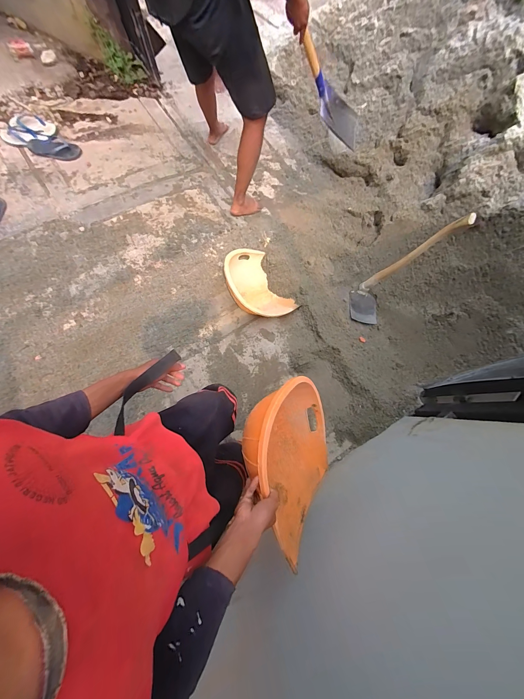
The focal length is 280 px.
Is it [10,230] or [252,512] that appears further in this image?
[10,230]

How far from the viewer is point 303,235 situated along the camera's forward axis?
173.7cm

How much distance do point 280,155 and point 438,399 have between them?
1.869 meters

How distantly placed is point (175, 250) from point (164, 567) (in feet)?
4.942

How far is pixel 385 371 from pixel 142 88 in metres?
2.395

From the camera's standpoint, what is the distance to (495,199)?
3.869 feet

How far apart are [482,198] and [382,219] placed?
0.491 metres

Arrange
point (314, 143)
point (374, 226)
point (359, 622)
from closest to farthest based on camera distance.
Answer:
point (359, 622), point (374, 226), point (314, 143)

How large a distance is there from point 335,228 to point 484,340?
3.408ft

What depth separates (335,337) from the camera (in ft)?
4.872

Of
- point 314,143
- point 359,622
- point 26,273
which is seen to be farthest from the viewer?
point 314,143

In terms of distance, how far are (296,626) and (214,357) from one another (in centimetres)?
105.7

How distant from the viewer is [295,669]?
0.425 meters

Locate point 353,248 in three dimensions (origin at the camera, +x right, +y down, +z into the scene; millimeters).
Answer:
(550, -603, 1664)

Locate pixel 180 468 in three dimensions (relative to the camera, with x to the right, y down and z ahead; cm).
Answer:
(-14.3, 20.8, 48.4)

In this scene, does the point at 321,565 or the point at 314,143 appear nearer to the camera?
the point at 321,565

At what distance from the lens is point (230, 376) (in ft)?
4.527

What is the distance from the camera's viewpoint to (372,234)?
1635 millimetres

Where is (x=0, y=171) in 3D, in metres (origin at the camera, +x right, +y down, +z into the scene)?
(-1.417, -0.964, 1.506)

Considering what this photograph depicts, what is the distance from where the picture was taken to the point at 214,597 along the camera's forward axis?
38.5 centimetres

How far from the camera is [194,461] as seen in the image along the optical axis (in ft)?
1.768

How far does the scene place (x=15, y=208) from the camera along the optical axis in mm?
1461

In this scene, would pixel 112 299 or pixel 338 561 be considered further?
pixel 112 299
